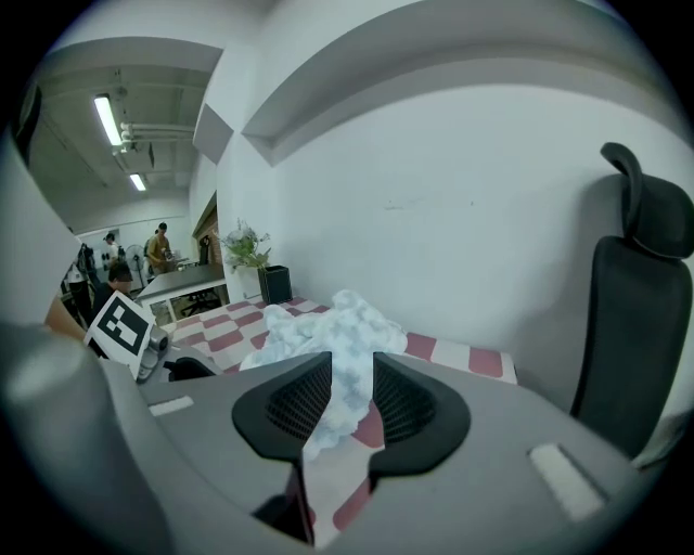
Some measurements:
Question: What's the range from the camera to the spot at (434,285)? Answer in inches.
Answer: 14 inches

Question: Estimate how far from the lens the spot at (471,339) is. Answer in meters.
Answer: 0.31 meters

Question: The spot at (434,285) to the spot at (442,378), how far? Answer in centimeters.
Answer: 33 centimeters

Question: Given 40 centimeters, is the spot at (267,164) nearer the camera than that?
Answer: no

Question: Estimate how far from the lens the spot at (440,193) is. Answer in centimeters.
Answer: 30 centimeters

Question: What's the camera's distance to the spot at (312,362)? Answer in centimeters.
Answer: 9 centimeters

